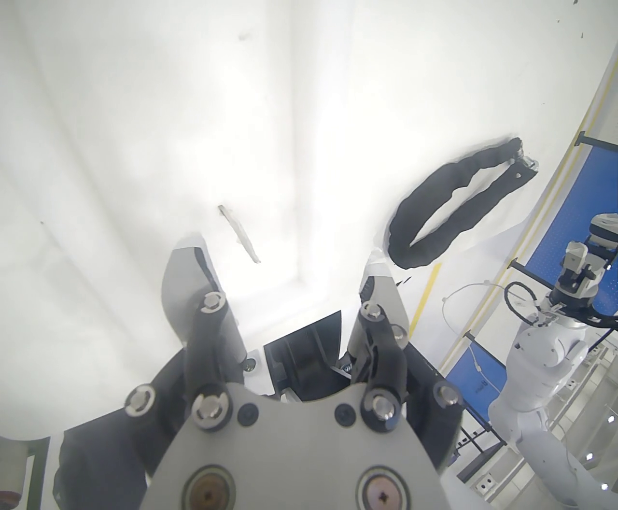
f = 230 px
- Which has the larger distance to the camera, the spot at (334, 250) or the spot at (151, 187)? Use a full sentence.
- Comparing the spot at (334, 250) with the spot at (151, 187), the object at greater depth is the spot at (334, 250).
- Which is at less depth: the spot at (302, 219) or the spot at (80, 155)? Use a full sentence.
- In the depth comparison of the spot at (302, 219) and the spot at (80, 155), the closer one is the spot at (80, 155).
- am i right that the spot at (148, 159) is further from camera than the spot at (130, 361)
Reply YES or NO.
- NO
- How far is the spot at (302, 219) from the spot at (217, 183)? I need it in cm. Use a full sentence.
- The 3D distance between the spot at (302, 219) and the spot at (217, 183) comes to 7.7 centimeters.
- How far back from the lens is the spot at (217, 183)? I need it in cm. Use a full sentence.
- The spot at (217, 183) appears at a camera distance of 15.4 centimeters.
